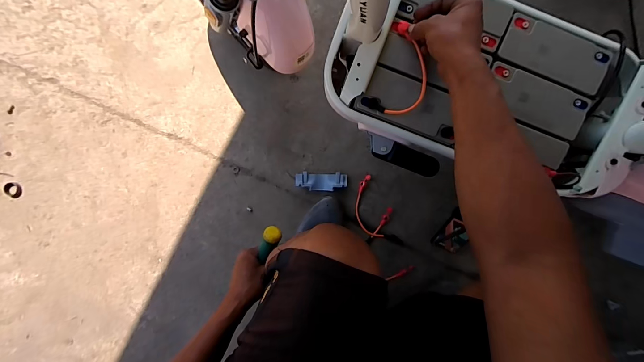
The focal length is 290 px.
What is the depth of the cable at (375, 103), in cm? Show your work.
Opposite edges: (410, 24), (374, 110)
True span ~ 14.5 cm
Apparent span = sqrt((410 - 374)**2 + (110 - 24)**2) = 93 px
Depth = focal length * true span / apparent span = 290 * 14.5 / 93 = 45.2 cm
